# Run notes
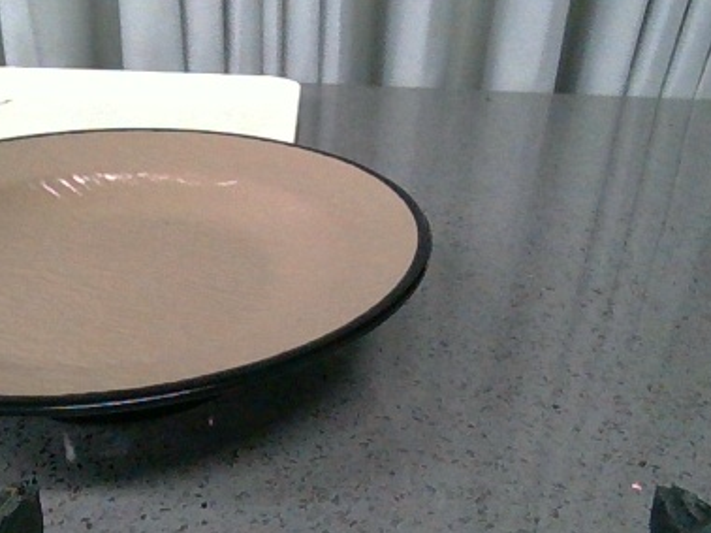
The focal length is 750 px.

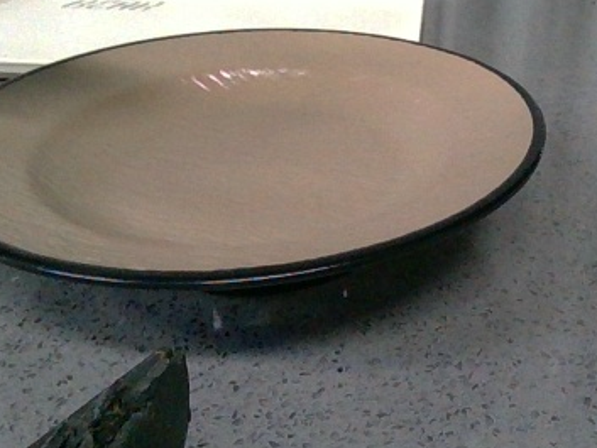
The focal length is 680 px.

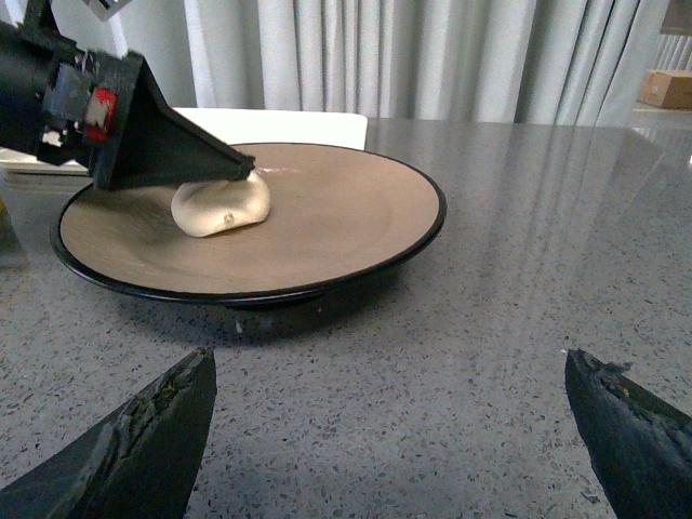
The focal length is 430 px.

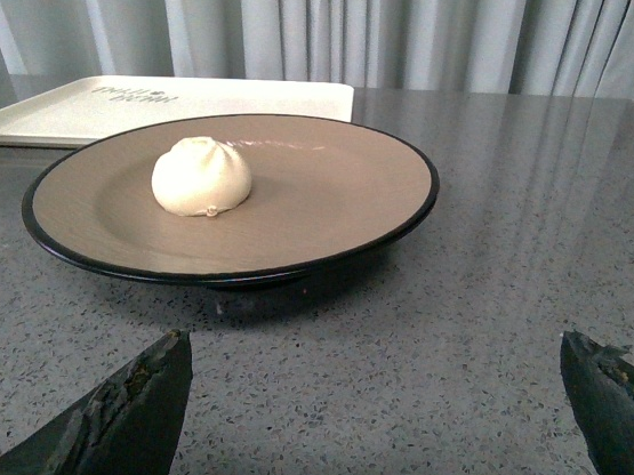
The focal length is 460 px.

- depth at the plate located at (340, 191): 11.5 inches
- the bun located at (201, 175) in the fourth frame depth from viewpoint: 9.8 inches
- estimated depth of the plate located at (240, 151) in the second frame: 11.8 inches
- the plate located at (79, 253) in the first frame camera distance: 11.6 inches
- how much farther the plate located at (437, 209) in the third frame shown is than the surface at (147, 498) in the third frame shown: 6.5 inches
